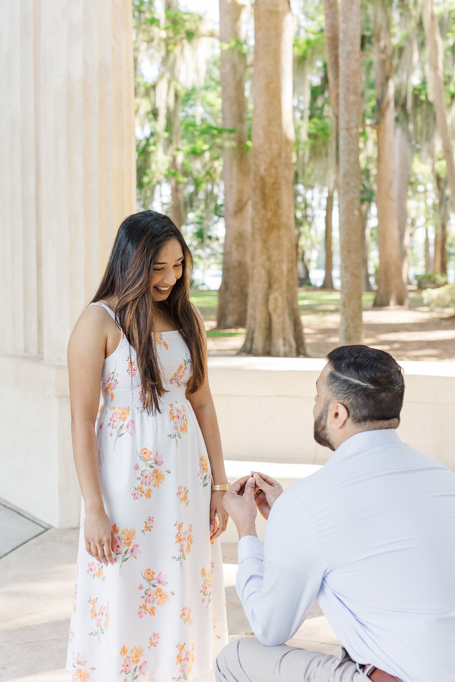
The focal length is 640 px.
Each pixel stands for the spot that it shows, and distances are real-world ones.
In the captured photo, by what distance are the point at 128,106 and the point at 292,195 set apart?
4449 mm

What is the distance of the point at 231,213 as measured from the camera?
11.4m

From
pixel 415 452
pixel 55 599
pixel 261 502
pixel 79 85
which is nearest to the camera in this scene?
pixel 415 452

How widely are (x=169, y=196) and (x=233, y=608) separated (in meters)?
24.8

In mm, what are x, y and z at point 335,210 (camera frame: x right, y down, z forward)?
(5268, -6398, 31312)

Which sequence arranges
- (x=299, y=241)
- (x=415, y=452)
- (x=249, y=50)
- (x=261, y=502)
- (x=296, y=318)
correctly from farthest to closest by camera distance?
1. (x=299, y=241)
2. (x=249, y=50)
3. (x=296, y=318)
4. (x=261, y=502)
5. (x=415, y=452)

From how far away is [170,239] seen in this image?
1.97 metres

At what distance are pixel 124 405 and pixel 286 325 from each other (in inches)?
262

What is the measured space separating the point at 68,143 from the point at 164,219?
2.49 meters

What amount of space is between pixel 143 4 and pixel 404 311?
8.60 metres

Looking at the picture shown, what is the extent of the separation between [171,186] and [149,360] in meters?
13.3

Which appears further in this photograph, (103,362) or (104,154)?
(104,154)

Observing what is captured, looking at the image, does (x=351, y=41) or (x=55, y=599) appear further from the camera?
(x=351, y=41)

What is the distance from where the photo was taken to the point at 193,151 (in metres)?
11.4

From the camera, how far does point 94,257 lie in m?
4.27

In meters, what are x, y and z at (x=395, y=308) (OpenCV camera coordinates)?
(4.03, -0.78, 15.40)

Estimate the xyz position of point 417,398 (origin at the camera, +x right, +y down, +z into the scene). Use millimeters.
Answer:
(1230, 372, 4156)

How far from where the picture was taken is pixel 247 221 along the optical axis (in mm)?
11469

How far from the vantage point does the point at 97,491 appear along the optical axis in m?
1.91

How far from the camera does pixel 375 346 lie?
34.5 feet

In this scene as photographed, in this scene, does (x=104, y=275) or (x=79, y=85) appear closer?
(x=104, y=275)

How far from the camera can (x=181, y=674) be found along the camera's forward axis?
2049mm

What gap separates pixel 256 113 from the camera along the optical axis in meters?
8.24
